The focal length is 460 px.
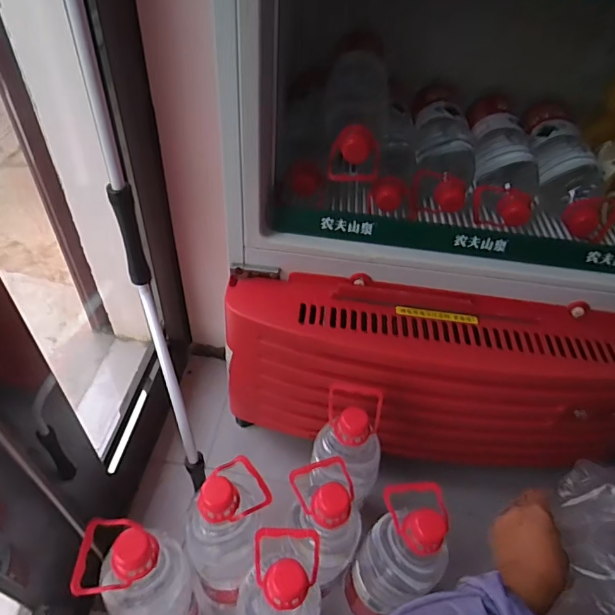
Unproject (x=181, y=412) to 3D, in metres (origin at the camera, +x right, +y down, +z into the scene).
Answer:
(-0.167, 0.140, 0.616)

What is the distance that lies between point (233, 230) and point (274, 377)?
8.51 inches

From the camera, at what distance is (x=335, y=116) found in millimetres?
589

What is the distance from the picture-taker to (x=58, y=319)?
99.4cm

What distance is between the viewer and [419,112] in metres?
0.74

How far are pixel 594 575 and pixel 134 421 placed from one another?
0.62 meters

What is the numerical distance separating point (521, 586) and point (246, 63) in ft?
1.77

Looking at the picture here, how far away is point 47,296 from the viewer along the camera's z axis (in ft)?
3.44

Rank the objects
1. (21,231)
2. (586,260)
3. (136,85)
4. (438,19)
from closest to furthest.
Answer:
(136,85)
(586,260)
(438,19)
(21,231)

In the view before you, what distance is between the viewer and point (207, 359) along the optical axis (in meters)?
0.95

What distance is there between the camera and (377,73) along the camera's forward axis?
2.059 ft

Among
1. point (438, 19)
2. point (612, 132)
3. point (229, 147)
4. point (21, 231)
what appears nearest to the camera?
point (229, 147)

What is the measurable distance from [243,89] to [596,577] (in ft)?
2.00

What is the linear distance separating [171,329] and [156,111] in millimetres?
381

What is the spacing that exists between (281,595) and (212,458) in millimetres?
450

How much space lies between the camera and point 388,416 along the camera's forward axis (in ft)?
2.30

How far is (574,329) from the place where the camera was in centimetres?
62.3

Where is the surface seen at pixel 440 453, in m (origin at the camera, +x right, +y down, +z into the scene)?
(0.212, 0.233, 0.737)

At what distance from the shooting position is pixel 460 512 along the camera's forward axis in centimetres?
76.9

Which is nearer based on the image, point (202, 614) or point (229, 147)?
point (229, 147)

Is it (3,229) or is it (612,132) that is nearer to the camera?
(612,132)

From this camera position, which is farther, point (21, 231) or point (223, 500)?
point (21, 231)

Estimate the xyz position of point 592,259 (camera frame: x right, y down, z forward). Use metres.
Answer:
(0.377, -0.063, 0.611)
